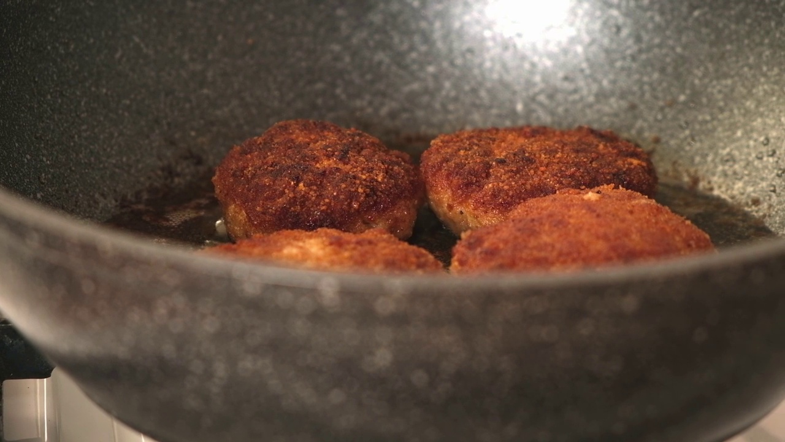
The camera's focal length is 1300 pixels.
### Please, the length of the breaded meat patty at (578, 235)? Use cm. Roughly is fine. Number only.
8

### depth of the breaded meat patty at (578, 235)
Use cm. Roughly is fine. Number only.
42

